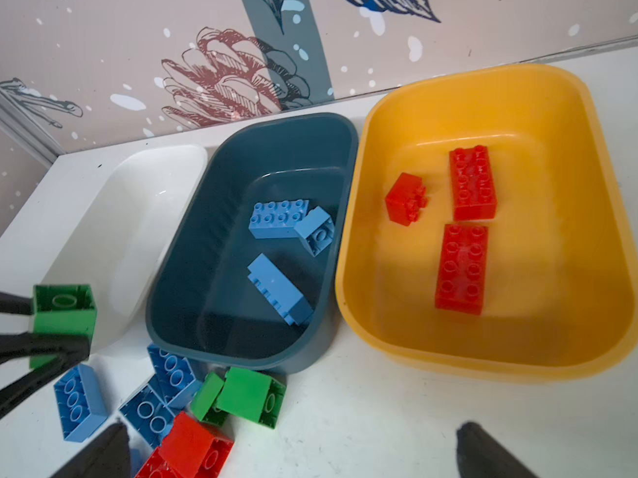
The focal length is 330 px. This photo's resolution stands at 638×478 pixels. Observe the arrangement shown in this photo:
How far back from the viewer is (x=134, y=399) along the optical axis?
26.5 centimetres

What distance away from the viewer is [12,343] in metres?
0.163

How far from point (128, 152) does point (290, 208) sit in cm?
39.8

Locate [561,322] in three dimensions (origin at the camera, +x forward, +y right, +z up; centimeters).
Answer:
(23.7, 16.5, -5.4)

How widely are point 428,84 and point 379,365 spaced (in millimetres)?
240

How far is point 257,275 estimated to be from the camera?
0.294 meters

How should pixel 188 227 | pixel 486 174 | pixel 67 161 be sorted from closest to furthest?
pixel 486 174 < pixel 188 227 < pixel 67 161

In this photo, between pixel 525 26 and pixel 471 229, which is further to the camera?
pixel 525 26

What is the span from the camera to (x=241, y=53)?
18.53 inches

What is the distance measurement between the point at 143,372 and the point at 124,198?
22.6cm

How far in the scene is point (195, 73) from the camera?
1.659 feet

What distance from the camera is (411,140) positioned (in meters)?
0.354

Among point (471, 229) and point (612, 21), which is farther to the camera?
point (612, 21)

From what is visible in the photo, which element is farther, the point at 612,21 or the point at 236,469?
the point at 612,21

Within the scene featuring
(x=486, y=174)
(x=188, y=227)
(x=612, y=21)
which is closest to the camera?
(x=486, y=174)

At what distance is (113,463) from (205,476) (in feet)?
0.639

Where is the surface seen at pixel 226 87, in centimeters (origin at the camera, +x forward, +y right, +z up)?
(51.4, -14.8, 22.2)

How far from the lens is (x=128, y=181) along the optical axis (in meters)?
0.427

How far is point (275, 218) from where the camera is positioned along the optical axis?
343mm

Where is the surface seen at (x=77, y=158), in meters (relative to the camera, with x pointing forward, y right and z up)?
(0.620, -0.479, 0.150)

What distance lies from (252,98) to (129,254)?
28.8 centimetres

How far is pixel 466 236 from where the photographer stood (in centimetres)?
27.0

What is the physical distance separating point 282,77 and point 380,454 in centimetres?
45.5
